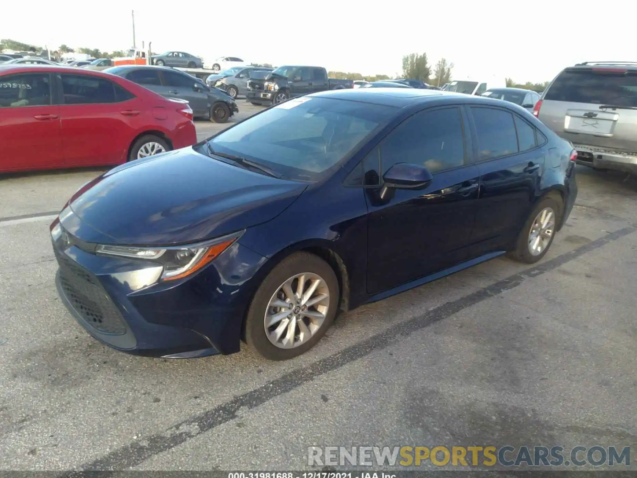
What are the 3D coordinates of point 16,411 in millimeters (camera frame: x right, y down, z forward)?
(-1541, 879, 2613)

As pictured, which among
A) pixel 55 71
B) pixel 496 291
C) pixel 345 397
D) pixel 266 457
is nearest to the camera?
pixel 266 457

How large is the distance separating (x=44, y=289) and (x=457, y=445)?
3.14 meters

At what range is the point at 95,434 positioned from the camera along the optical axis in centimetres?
251

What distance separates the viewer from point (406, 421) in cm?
276

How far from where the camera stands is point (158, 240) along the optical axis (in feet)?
8.83

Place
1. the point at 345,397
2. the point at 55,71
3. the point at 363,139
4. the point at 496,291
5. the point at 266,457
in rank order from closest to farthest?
the point at 266,457
the point at 345,397
the point at 363,139
the point at 496,291
the point at 55,71

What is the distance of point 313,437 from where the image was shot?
2.60 metres

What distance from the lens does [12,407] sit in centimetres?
264

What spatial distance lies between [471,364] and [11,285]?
3.43 meters

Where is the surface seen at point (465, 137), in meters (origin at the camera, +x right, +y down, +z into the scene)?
(1.17, -0.82, 4.10)

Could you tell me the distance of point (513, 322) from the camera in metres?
3.98

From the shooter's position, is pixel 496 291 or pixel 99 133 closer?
pixel 496 291

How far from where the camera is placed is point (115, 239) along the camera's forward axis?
108 inches

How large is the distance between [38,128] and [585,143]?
321 inches

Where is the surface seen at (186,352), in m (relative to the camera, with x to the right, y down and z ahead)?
(-0.72, 0.62, 2.80)

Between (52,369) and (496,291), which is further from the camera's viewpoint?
(496,291)

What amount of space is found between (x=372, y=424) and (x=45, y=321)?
2290mm

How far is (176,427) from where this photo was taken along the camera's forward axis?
2.59 meters

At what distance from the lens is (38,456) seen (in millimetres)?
2347

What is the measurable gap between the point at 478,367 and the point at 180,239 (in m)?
2.05

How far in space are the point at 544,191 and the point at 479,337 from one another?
1927 mm

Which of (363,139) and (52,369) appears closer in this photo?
(52,369)
